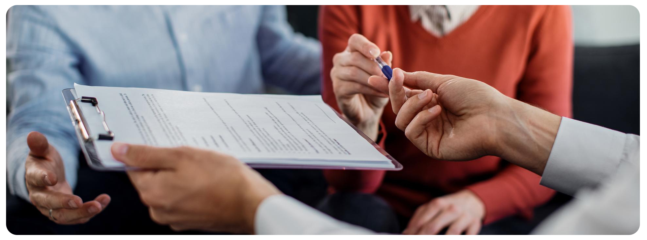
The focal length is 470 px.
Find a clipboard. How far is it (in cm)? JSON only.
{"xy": [109, 135], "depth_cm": 42.5}
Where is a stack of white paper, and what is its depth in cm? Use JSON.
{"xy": [232, 126], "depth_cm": 49.1}
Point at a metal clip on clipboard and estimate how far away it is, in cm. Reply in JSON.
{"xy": [83, 122], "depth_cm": 44.8}
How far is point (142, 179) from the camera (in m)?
0.411
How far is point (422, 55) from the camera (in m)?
0.731
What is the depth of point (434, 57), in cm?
72.5
